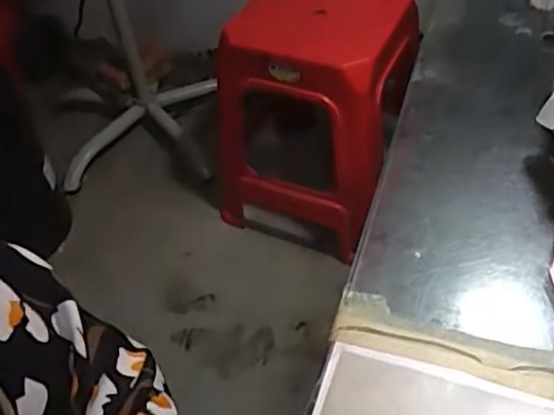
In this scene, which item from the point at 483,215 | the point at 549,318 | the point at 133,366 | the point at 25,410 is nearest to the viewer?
the point at 25,410

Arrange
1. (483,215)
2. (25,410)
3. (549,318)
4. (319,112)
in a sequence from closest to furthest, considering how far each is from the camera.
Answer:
(25,410) < (549,318) < (483,215) < (319,112)

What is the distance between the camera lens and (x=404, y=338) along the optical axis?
1.073 feet

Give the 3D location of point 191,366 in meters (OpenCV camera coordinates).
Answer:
(-0.172, 0.321, 1.216)

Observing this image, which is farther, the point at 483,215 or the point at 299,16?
the point at 299,16

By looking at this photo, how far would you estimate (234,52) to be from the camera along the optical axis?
104.9 centimetres

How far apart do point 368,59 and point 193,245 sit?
2.096 feet

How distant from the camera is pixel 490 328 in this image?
325mm

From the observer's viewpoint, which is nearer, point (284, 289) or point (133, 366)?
point (133, 366)

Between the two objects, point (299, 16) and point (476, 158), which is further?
point (299, 16)

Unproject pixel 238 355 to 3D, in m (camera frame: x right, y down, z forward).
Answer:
(-0.075, 0.298, 1.204)

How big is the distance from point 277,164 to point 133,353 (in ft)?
4.649

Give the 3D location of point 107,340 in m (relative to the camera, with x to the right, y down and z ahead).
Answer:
(-0.080, 0.063, 0.286)

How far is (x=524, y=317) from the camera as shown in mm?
327

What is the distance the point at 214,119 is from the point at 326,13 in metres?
0.589

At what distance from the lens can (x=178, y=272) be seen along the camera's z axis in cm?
136.4

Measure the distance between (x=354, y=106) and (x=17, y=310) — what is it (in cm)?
91.1

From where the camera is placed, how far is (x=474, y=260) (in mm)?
358

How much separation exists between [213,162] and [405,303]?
131.5 cm

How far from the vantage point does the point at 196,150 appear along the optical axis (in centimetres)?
165.1

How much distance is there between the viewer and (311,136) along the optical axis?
1.616m

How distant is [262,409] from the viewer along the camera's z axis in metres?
1.183

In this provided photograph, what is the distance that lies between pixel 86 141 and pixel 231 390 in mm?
891
